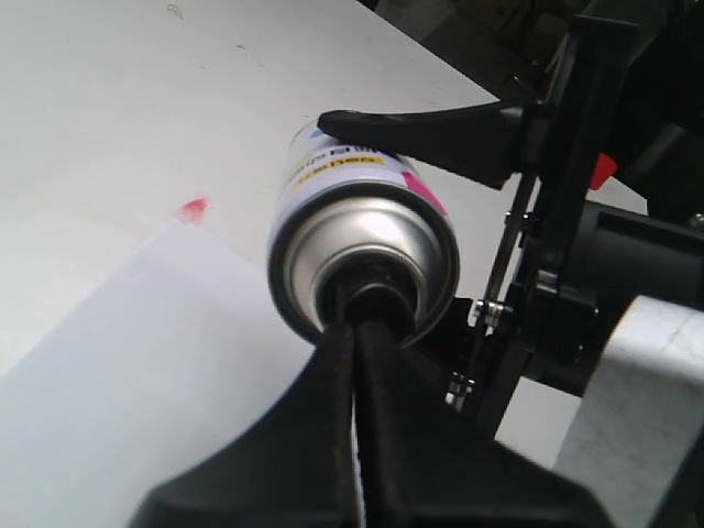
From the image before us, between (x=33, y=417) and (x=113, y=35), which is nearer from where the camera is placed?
(x=33, y=417)

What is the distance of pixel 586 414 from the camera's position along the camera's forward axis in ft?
0.41

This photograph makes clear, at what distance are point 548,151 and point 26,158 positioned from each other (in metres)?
0.32

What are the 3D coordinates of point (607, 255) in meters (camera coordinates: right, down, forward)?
(0.081, 0.005, 0.171)

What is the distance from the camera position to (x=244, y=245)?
0.38m

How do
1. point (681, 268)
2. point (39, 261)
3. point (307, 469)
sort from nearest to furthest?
point (307, 469), point (681, 268), point (39, 261)

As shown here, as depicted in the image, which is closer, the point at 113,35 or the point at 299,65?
the point at 113,35

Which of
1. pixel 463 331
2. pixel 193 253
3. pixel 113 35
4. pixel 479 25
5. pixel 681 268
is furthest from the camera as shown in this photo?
pixel 479 25

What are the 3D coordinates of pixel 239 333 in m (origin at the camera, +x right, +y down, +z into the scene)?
(-0.068, 0.058, 0.332)

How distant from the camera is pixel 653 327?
0.12 metres

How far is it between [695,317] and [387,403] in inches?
3.25

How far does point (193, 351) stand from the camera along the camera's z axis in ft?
1.02

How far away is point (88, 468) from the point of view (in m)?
0.25

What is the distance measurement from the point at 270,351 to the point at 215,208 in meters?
0.12

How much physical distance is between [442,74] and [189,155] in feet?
1.35

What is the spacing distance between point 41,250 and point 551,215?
0.28 meters

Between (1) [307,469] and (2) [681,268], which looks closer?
(1) [307,469]

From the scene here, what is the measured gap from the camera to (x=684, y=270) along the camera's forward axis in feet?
0.55

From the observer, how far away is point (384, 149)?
0.19 meters

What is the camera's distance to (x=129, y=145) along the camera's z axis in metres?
0.39

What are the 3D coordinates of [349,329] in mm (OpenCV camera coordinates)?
(0, 19, 112)

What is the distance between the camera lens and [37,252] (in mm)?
312

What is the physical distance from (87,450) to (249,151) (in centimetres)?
25.8
